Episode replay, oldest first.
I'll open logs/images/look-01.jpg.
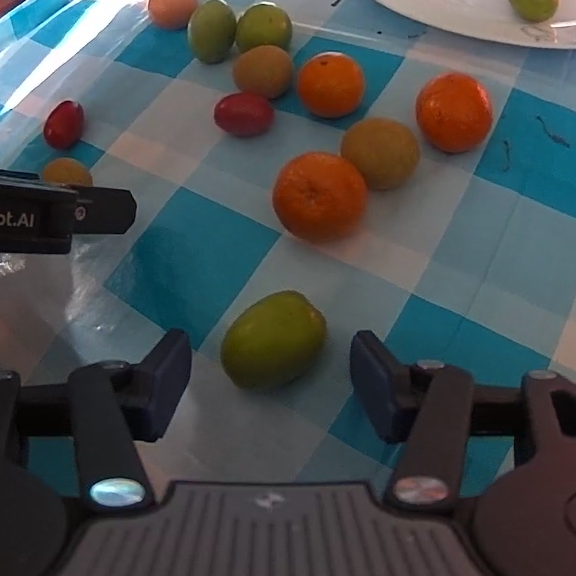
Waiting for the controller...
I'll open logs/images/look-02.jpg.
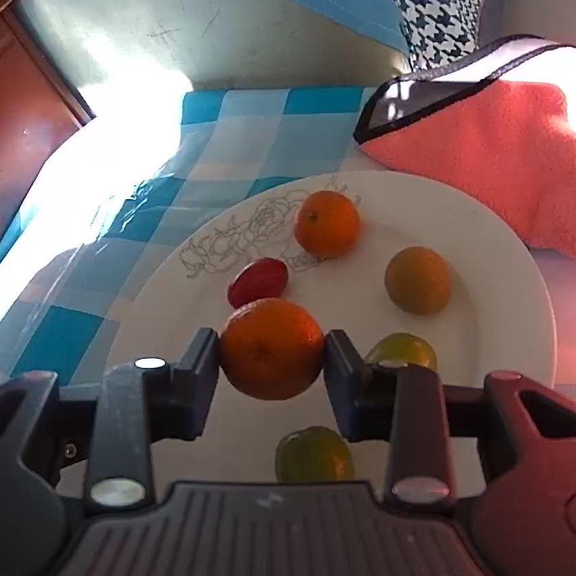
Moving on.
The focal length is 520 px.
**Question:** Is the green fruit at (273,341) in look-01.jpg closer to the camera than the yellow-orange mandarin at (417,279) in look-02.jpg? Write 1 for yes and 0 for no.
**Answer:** 1

